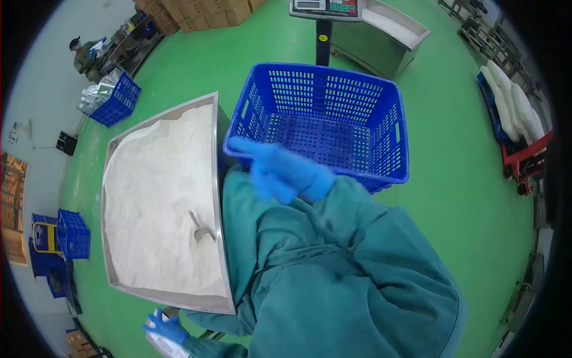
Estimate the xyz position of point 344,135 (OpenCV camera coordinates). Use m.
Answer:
(0.355, -0.255, 0.923)

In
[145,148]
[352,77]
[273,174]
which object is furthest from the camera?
[145,148]

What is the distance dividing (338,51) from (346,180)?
1552 millimetres

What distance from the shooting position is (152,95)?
162.2cm

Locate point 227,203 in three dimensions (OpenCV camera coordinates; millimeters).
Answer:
(-156, 62, 538)

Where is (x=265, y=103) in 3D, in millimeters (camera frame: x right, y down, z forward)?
(-65, -390, 841)

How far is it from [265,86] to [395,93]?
1.841 ft

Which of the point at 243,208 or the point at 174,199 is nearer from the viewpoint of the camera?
the point at 243,208

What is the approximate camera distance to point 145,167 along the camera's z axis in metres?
0.73

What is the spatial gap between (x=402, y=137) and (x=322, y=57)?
1.472 ft

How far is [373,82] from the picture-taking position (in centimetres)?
58.9

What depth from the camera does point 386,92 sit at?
60.2 centimetres

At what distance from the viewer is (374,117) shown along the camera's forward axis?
77.9 cm

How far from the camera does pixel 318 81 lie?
0.69m

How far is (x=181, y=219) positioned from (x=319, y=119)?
2.896 ft

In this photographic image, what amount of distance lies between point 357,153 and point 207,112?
0.76 metres

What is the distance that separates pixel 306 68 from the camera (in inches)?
24.47

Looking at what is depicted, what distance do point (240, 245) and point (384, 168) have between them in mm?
617

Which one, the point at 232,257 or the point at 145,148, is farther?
the point at 145,148

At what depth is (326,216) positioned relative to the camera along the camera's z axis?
320 millimetres

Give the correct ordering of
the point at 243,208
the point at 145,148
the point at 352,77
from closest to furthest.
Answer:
the point at 243,208 < the point at 352,77 < the point at 145,148

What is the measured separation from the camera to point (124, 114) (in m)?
1.52
